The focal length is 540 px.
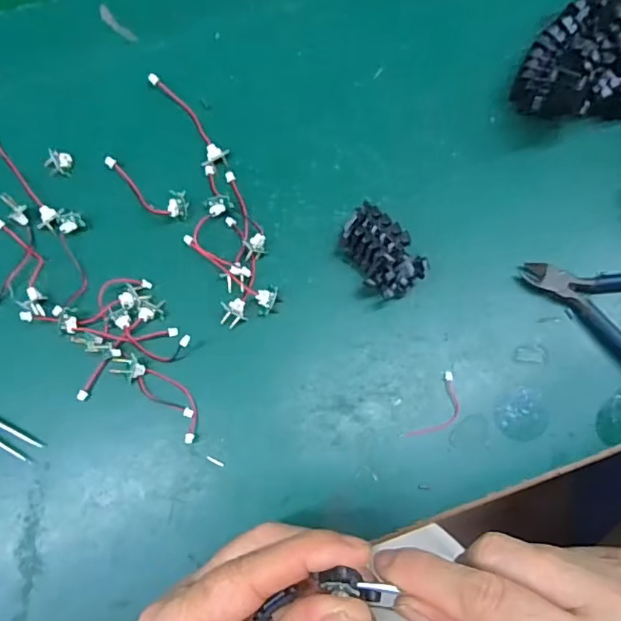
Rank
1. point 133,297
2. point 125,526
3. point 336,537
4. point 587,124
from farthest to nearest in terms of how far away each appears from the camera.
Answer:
1. point 587,124
2. point 133,297
3. point 125,526
4. point 336,537

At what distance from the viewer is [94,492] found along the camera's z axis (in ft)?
0.873

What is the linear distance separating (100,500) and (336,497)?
122 mm

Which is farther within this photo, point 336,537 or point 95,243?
point 95,243

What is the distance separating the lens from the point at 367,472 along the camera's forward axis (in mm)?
270

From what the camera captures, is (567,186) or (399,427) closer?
(399,427)

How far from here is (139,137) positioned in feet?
1.047

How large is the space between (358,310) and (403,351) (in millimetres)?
33

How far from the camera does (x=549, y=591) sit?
16.6 cm

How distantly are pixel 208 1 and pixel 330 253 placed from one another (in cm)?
16.5

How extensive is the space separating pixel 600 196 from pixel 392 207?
11.8 centimetres

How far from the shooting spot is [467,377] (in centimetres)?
28.6

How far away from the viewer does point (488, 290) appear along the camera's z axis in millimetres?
298

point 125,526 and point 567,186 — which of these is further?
point 567,186

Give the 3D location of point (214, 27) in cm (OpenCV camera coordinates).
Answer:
(-5.4, -15.8, 34.0)

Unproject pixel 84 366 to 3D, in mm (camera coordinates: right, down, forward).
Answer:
(-118, 31, 280)

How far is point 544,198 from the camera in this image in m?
0.312

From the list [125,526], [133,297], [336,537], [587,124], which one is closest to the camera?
[336,537]

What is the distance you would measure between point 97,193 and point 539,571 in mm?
282

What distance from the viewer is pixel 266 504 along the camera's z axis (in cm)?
26.5

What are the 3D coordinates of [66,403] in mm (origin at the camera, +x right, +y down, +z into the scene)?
(-127, 50, 277)

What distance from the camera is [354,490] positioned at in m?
0.268

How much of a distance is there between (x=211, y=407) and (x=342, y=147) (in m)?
0.164
